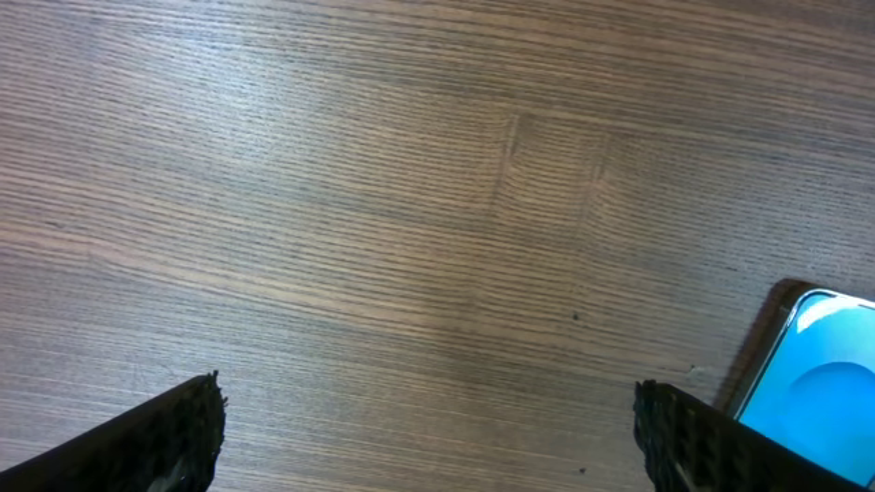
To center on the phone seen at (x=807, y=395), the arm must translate right.
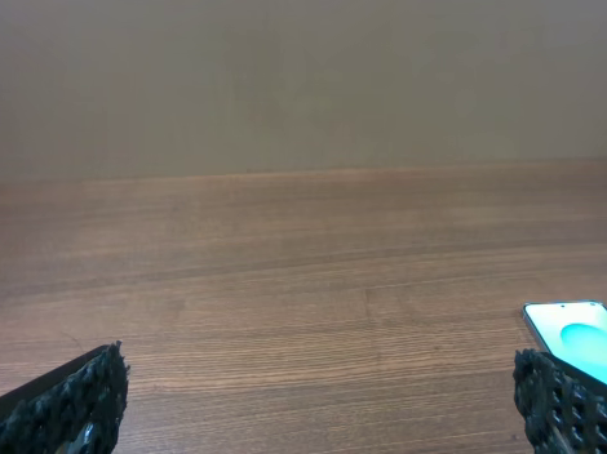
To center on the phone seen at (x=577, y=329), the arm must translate right.
